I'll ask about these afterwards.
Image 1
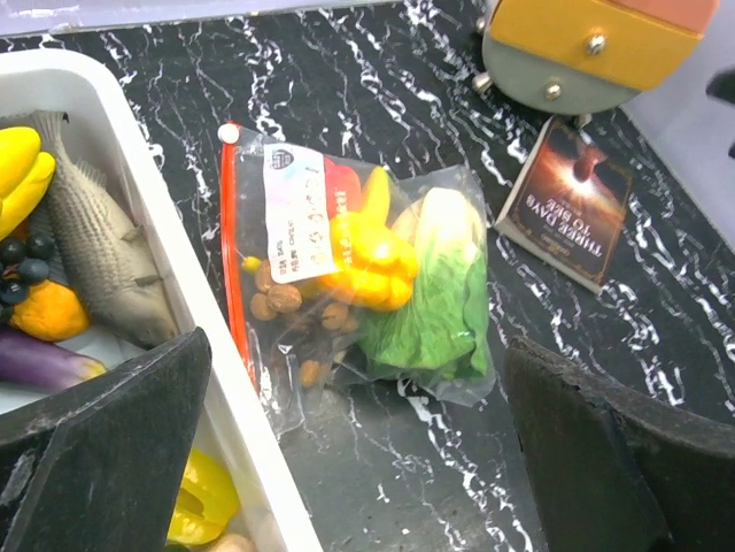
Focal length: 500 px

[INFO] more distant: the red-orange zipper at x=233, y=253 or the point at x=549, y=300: the point at x=549, y=300
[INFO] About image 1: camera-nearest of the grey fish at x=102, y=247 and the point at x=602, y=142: the grey fish at x=102, y=247
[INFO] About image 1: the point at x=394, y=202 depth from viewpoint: 422 millimetres
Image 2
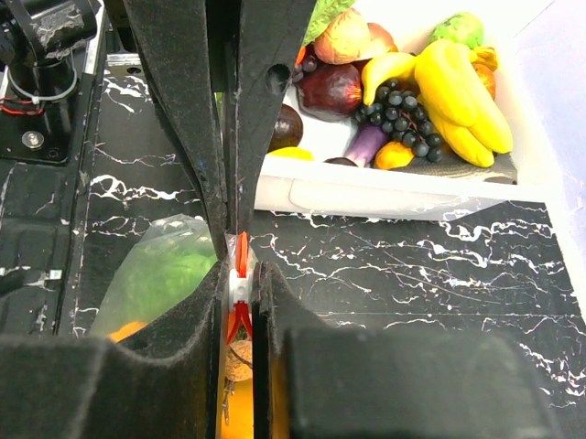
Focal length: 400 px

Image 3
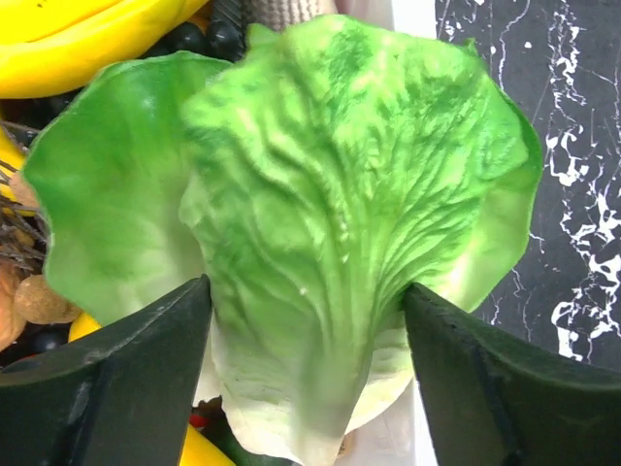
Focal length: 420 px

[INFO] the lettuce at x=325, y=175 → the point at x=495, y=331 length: 55 millimetres
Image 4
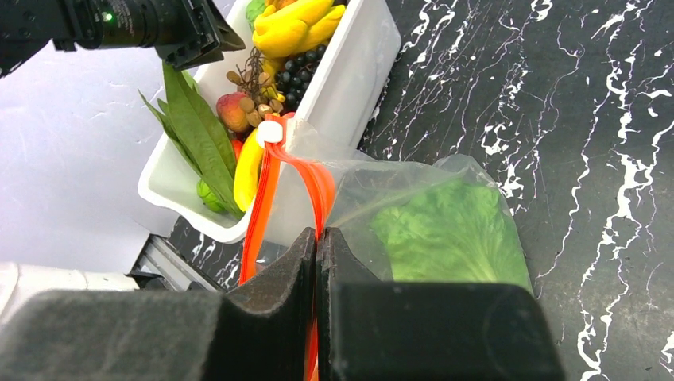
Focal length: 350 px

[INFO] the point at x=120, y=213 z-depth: 699 millimetres
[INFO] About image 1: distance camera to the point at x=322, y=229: 383 millimetres
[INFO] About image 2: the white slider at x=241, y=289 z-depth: 134 millimetres
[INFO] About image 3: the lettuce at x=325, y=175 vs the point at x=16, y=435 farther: the lettuce at x=325, y=175
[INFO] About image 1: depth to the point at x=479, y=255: 416 millimetres
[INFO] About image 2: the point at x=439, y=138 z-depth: 503 millimetres
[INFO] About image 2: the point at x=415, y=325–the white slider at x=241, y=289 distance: 413 millimetres
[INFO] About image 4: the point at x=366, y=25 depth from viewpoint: 448 millimetres
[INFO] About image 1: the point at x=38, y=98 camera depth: 353 millimetres
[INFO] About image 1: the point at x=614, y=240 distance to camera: 613 millimetres
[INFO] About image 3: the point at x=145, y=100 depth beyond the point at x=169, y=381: 46 millimetres
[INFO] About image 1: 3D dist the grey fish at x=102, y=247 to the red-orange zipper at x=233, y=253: 95 millimetres
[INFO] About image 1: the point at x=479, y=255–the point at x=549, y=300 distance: 181 millimetres
